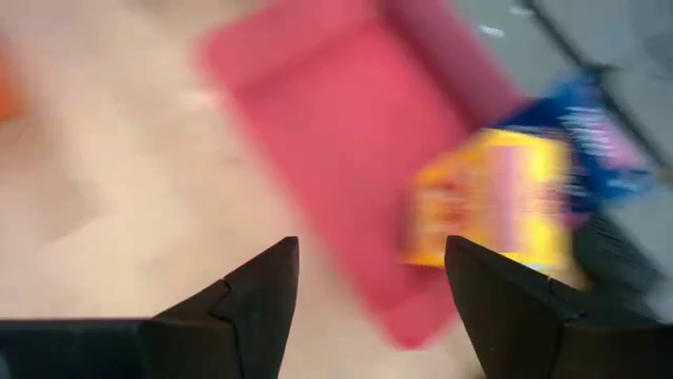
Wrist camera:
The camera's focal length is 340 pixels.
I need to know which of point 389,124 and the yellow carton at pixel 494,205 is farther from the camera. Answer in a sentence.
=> Of the pair point 389,124 and the yellow carton at pixel 494,205, the one farther out is point 389,124.
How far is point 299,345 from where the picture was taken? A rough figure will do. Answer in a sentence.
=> Point 299,345 lies at roughly 0.26 m from the camera.
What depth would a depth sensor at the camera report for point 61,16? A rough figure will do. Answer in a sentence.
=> Point 61,16 appears at a camera distance of 0.30 m.
